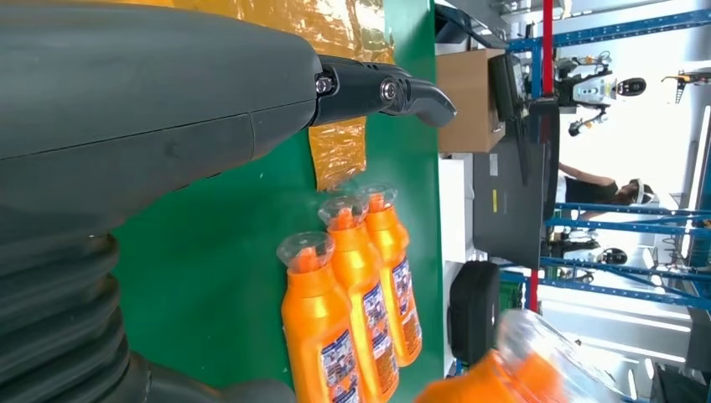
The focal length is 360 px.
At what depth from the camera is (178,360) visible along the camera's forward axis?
0.961 feet

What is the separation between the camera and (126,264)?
0.26 meters
